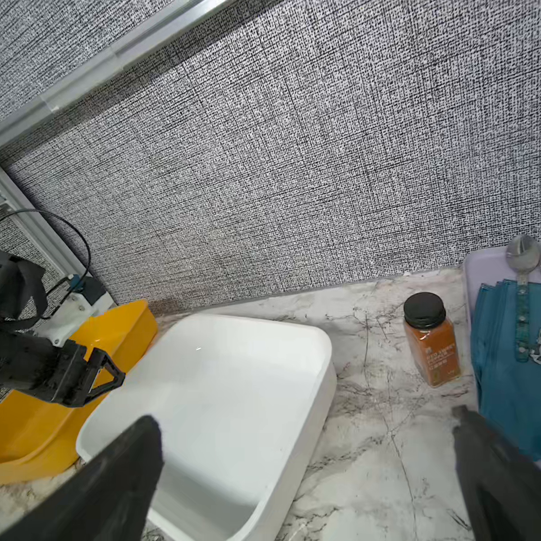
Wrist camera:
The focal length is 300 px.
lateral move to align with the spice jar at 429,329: right: 0.133 m
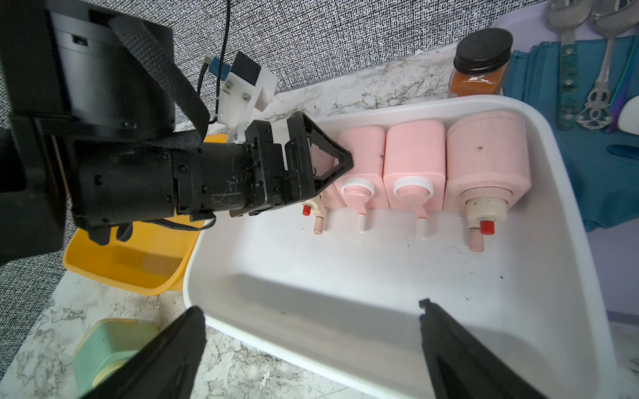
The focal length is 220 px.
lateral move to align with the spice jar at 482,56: right: 0.153 m
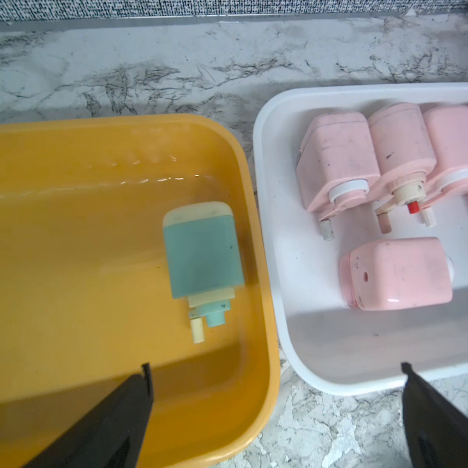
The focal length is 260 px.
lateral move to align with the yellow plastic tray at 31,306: left: 0.213 m
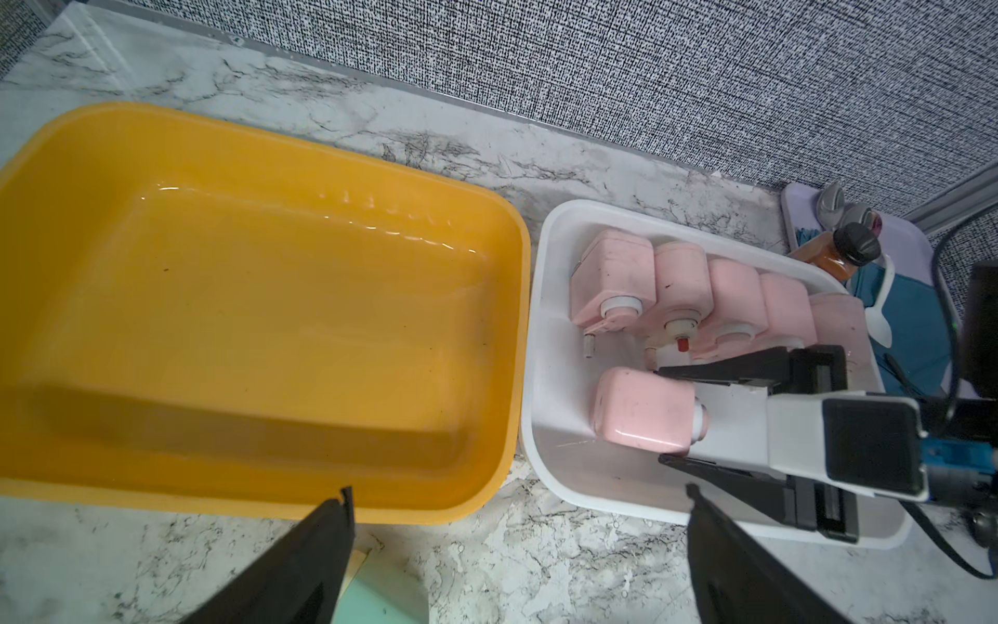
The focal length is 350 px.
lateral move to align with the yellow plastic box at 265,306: left: 0.205 m
